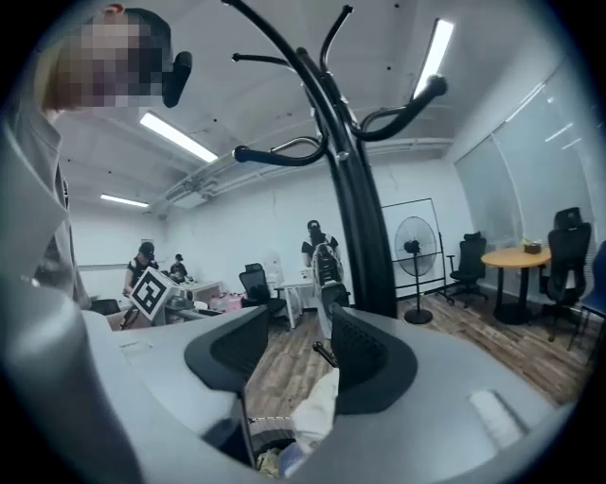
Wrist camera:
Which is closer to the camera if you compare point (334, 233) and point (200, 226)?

Point (334, 233) is the nearer one.

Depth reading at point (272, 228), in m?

Estimated at 2.8 m.

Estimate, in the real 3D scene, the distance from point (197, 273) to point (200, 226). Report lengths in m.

Roughly 1.3 m.

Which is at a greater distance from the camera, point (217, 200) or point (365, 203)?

Point (217, 200) is farther.

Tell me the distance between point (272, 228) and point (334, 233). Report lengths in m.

1.2 m

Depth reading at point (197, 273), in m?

Maybe 3.2 m.

